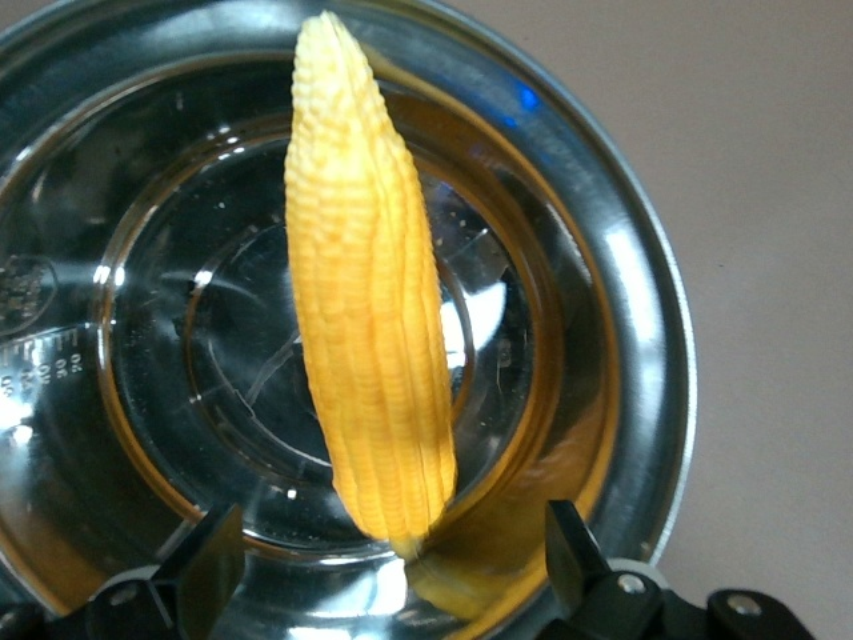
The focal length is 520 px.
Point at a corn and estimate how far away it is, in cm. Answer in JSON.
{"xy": [360, 246], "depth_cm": 14.5}
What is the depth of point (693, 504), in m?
0.296
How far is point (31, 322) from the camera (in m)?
0.207
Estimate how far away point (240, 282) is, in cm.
25.8
